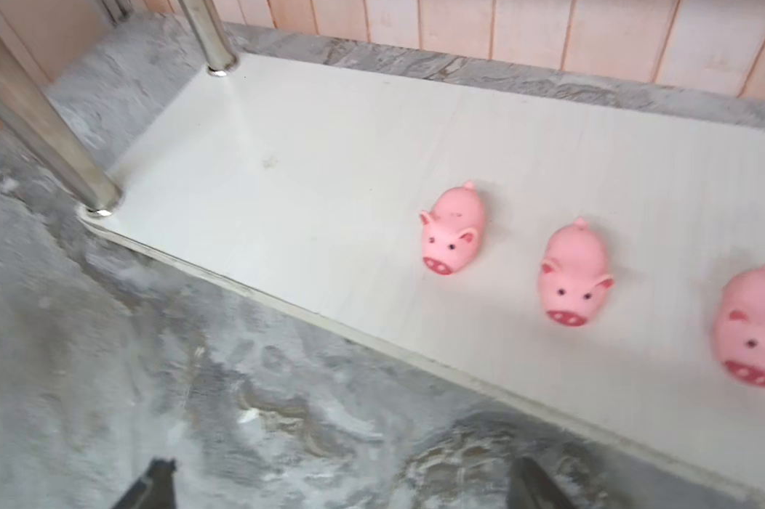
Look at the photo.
### Which vertical rule-of-thirds line is the pink pig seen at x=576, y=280 nearer to: left or right?
a) right
b) left
a)

### Would someone who claims the pink pig lies left of the image centre be mistaken?
a) yes
b) no
a)

